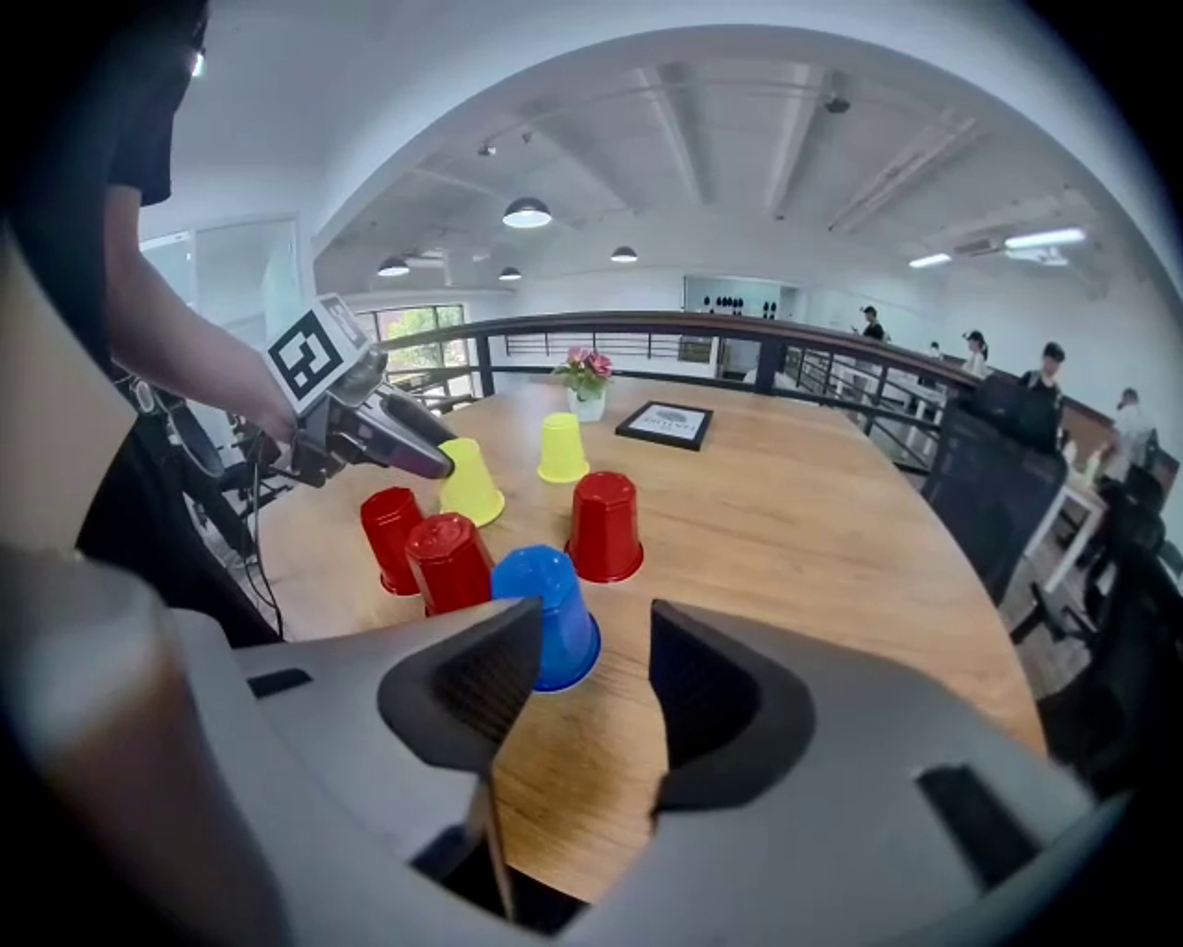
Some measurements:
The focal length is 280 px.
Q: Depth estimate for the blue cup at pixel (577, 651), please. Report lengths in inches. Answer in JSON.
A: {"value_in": 6.1}
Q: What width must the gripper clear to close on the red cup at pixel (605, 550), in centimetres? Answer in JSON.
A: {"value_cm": 5.2}
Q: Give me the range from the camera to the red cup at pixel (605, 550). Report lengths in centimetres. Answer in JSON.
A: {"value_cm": 22.2}
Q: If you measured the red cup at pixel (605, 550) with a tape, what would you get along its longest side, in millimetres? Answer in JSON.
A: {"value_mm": 94}
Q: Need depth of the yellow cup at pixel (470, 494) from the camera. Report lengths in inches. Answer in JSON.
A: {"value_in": 10.5}
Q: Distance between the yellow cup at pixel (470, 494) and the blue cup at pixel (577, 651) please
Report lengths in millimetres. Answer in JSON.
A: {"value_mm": 183}
